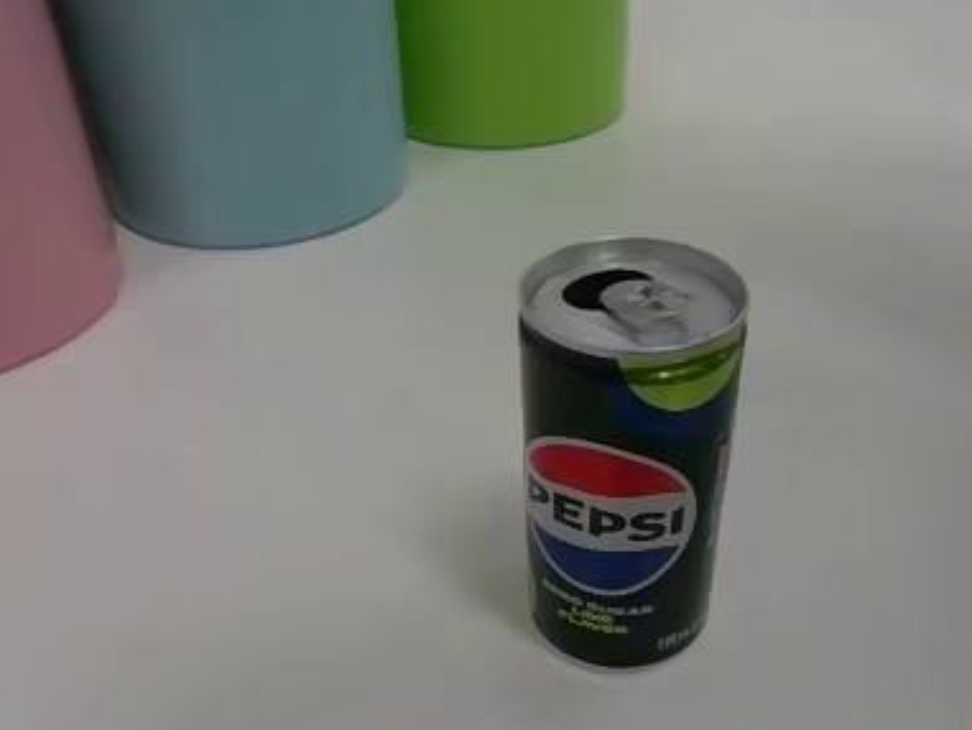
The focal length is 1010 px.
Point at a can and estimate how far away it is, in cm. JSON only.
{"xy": [631, 453], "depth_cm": 22.6}
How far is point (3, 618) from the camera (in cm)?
29.6
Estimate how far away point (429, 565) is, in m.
0.309
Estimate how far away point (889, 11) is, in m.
0.751
